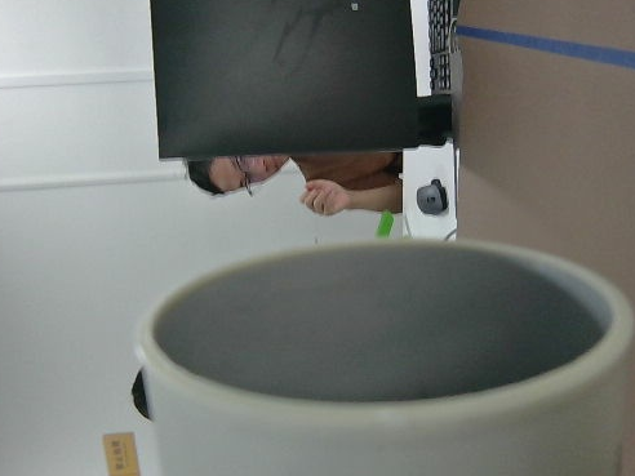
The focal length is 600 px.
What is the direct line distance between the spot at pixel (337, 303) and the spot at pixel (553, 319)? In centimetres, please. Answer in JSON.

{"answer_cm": 5}

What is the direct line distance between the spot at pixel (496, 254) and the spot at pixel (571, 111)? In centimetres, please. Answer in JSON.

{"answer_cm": 35}

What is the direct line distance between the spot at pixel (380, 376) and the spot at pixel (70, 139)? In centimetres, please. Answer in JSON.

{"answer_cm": 263}

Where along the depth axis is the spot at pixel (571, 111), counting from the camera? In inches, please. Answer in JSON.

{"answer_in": 17}

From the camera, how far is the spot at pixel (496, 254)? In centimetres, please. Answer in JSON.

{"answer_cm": 13}

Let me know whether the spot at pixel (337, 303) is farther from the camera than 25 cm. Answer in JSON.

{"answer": false}

